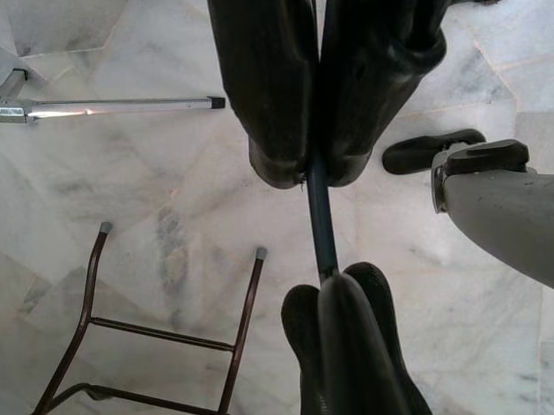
### Which is further off, the spot at pixel (363, 233) or the spot at pixel (63, 298)?
(A) the spot at pixel (63, 298)
(B) the spot at pixel (363, 233)
A

### Tell me how far into the scene the spot at pixel (294, 337) sits, measured from the camera.
(A) 19 centimeters
(B) 10 centimeters
B

### Need depth of the spot at pixel (53, 69) from the camera.
(A) 14 centimeters
(B) 43 centimeters
(C) 76 centimeters
(D) 24 centimeters
C

### I need to know: is the spot at pixel (522, 187) nearer the camera than the spot at pixel (476, 377) is?
(A) Yes
(B) No
A

### Give the depth of the spot at pixel (16, 305) relative to the camera.
(A) 102 centimeters
(B) 164 centimeters
(C) 64 centimeters
(D) 40 centimeters
A

### How distant is the spot at pixel (53, 69) from the spot at pixel (63, 298)?
(A) 40 centimeters
(B) 91 centimeters
(C) 136 centimeters
(D) 61 centimeters
D

### need distance the spot at pixel (363, 233) to the spot at pixel (294, 337)
(A) 70 centimeters
(B) 101 centimeters
A

### If I drew a straight line from the spot at pixel (16, 305) to the spot at pixel (522, 187), how long would it be?
(A) 233 centimeters
(B) 436 centimeters
(C) 125 centimeters
(D) 815 centimeters
C

